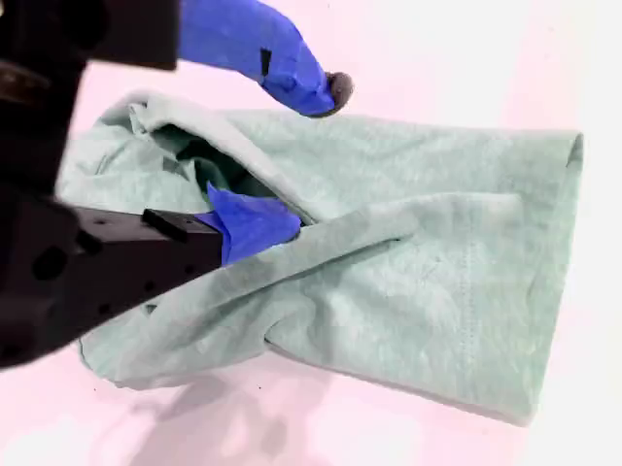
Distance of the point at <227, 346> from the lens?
Somewhere near 0.166 meters.
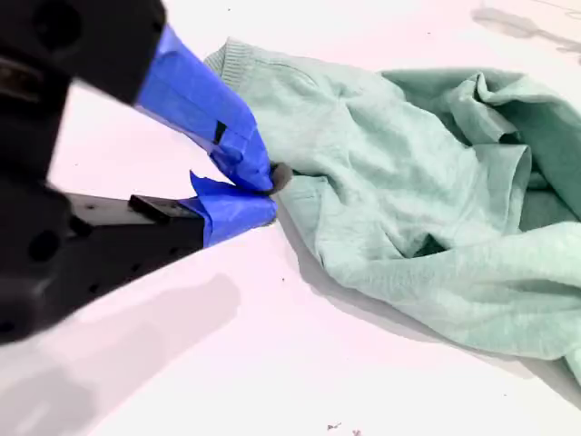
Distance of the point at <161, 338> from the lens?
Somewhere near 0.158 meters.
